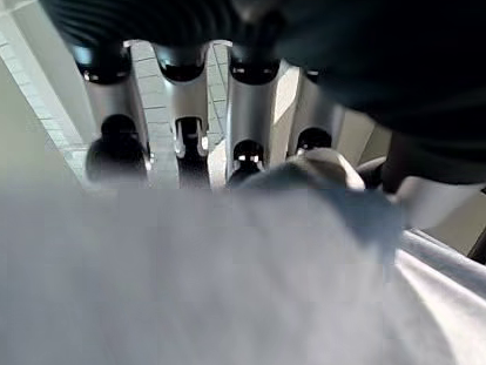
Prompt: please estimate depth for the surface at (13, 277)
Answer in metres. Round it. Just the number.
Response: 0.08

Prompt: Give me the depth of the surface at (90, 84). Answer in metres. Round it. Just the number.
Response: 0.11

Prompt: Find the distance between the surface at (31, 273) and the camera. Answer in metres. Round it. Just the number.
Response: 0.08

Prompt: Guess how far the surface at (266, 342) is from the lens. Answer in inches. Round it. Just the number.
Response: 3

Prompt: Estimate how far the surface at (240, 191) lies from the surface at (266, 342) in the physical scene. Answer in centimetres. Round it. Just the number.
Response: 4

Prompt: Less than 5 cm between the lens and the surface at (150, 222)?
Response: no

